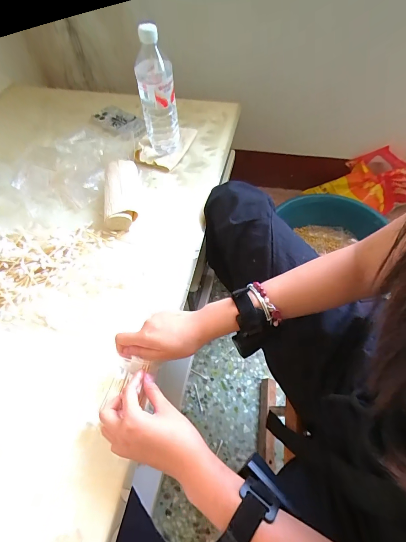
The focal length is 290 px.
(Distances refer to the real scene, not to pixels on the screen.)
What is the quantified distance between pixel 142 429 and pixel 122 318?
0.185m

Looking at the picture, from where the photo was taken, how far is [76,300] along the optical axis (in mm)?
462

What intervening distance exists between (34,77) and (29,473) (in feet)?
3.746

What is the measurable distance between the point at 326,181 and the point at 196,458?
3.145 ft

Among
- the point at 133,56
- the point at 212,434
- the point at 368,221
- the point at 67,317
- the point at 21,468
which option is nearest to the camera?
the point at 21,468

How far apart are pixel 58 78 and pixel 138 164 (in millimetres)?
651

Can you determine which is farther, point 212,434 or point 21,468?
point 212,434

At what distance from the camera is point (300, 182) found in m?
1.007

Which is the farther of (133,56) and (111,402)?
(133,56)

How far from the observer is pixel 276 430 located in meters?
0.461

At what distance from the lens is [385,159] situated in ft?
2.857

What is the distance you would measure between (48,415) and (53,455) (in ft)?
0.154

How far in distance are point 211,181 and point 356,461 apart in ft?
1.638

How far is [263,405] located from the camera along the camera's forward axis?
71.9cm

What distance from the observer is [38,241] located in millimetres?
504

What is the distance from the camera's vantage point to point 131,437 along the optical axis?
0.295 meters

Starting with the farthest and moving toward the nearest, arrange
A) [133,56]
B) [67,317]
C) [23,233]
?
[133,56]
[23,233]
[67,317]

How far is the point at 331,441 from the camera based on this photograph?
330 millimetres

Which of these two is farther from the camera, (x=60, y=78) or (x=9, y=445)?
(x=60, y=78)

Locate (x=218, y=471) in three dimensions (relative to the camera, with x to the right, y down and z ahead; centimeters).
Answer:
(1.5, 19.4, 27.8)

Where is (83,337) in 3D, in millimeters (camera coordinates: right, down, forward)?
(-177, 98, 427)

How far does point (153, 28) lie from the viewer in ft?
1.438

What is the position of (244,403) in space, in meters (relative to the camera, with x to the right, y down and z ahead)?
(0.106, 0.341, 0.736)
